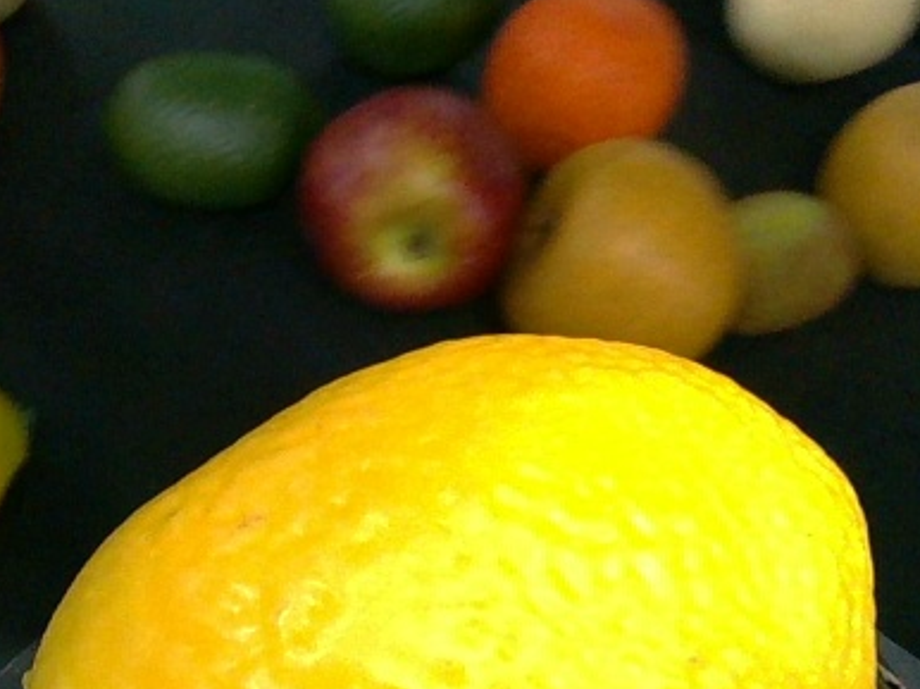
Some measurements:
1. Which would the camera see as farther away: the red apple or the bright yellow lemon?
Seen from the camera, of the red apple and the bright yellow lemon the further one is the red apple.
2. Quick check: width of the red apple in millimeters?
The red apple is approximately 77mm in width.
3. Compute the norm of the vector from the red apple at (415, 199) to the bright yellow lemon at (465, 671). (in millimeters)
Going straight from the red apple to the bright yellow lemon covers 275mm.
